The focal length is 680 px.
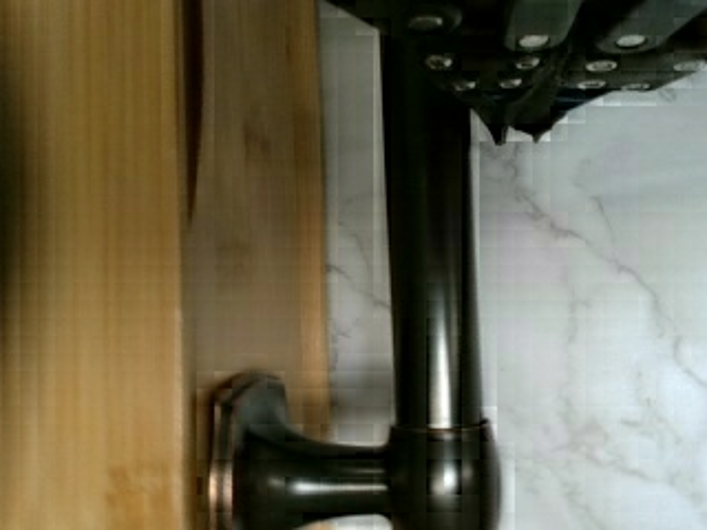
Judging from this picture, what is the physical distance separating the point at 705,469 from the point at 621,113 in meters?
0.112

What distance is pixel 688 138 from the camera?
0.675 feet

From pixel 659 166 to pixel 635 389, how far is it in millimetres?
69

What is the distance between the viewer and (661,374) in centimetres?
20.7

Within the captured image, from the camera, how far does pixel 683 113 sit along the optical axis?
0.206 metres

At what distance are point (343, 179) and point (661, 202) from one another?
0.100 metres

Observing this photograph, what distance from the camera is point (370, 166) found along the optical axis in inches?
8.79

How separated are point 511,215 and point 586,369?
2.11 inches

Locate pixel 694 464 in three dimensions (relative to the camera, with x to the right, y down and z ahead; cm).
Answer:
(10.4, 6.1, 20.5)

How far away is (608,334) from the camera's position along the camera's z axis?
210mm

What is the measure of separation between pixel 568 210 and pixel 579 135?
24mm

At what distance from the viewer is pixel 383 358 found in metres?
0.221

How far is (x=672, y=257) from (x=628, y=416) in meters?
0.051

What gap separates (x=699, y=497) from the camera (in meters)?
0.205

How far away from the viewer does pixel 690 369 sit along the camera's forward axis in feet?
0.672

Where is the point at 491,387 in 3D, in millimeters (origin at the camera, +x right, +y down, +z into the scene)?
(44, 39, 217)

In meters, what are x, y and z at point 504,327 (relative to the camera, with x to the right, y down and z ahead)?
(0.048, 0.020, 0.216)

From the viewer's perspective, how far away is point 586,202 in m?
0.211
